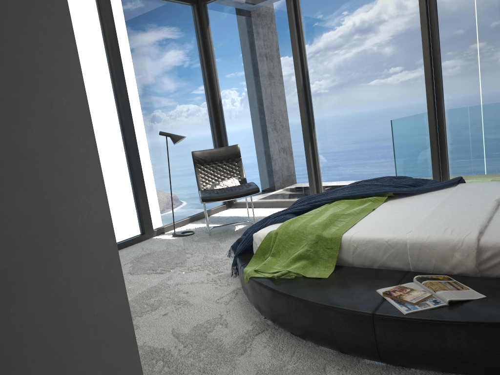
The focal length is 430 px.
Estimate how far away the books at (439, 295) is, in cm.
207.6
